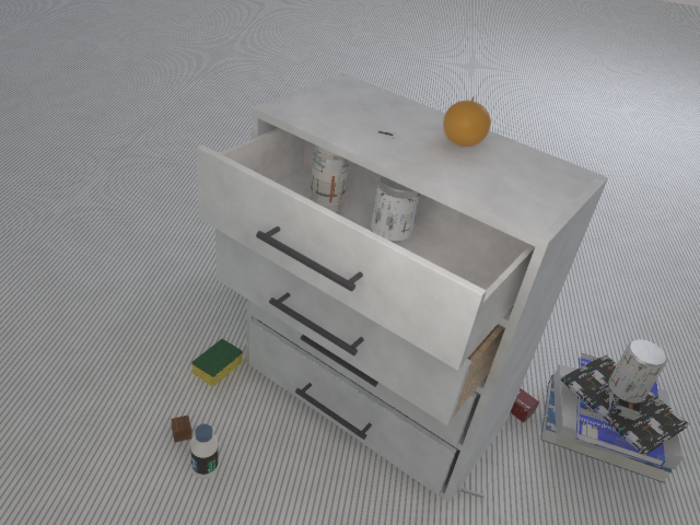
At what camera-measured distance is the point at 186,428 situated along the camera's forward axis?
1188 millimetres

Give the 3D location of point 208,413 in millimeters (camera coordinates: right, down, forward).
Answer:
(-285, 305, 1261)

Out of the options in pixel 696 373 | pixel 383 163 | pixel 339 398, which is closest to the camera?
pixel 383 163

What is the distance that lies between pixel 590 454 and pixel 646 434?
0.123m

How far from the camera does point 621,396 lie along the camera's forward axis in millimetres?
1238

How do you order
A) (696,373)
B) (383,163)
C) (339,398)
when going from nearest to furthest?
(383,163) < (339,398) < (696,373)

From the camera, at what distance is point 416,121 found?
1.054 metres

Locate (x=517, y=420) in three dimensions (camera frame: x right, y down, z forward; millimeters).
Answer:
(359, 338, 1342)

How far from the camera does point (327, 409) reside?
119.7 centimetres

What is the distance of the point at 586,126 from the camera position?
267.3 centimetres

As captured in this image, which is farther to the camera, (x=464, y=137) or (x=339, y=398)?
(x=339, y=398)

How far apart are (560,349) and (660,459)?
15.43 inches

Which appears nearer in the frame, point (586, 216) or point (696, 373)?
point (586, 216)

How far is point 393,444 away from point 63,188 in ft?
4.140

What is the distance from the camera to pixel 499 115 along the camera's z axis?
8.712ft

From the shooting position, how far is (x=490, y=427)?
45.63 inches

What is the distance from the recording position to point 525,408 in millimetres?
1322

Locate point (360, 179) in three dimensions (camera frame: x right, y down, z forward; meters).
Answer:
(0.018, -0.144, 1.097)

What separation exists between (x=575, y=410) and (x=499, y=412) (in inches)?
8.46

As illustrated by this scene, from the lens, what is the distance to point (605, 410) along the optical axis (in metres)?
1.255

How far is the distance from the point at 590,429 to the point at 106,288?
1.130 m

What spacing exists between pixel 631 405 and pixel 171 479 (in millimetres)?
893

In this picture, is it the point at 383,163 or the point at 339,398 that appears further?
the point at 339,398
